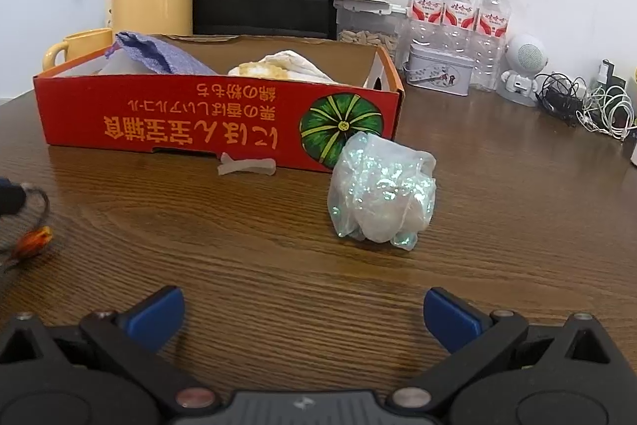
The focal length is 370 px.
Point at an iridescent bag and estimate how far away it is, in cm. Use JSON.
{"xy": [382, 195], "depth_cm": 18.2}
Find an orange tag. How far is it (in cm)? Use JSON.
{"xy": [35, 240], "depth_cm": 17.7}
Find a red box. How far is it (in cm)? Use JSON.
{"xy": [216, 123], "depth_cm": 26.7}
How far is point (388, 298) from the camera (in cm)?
18.0
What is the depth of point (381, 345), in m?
0.155
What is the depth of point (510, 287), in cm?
18.9
